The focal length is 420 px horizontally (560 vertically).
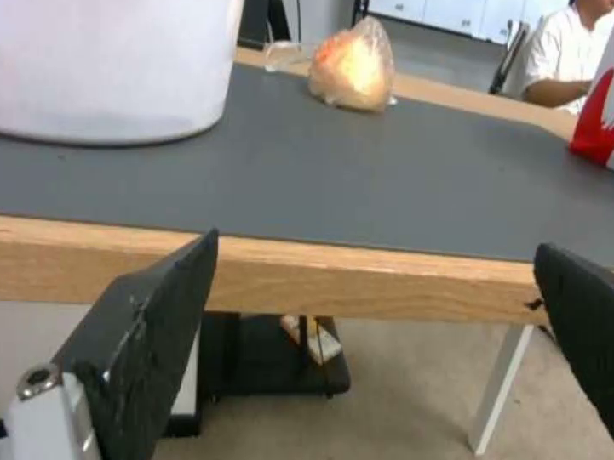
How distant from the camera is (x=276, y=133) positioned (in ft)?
1.124

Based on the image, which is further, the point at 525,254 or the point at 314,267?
the point at 525,254

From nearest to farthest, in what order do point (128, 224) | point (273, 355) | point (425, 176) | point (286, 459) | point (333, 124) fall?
point (128, 224)
point (425, 176)
point (333, 124)
point (286, 459)
point (273, 355)

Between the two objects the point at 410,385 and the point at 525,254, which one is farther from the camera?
the point at 410,385

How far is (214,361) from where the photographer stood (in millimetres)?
1192

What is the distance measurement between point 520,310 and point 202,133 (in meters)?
0.231

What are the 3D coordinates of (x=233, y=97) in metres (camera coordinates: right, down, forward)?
(-0.068, -0.094, 0.401)

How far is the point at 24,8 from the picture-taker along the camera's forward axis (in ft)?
0.691

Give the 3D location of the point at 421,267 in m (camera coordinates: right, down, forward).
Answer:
(0.062, 0.015, 0.218)

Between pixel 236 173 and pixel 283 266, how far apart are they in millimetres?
79

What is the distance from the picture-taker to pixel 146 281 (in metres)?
0.099

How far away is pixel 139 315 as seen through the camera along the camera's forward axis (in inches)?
3.51

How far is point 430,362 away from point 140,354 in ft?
4.822

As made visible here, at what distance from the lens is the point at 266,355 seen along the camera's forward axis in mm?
1254

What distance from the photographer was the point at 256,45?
2.252 feet

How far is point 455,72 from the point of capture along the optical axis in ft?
10.358

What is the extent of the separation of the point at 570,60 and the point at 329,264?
2.319 meters

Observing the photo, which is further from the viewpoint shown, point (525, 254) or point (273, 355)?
point (273, 355)

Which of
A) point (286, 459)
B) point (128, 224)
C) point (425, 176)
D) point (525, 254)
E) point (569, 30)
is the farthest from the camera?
point (569, 30)

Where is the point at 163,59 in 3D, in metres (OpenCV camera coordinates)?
(-0.080, -0.073, 0.245)

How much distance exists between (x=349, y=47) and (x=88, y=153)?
292 mm

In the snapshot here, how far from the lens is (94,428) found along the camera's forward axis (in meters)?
0.079

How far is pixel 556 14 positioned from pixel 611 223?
2120 mm
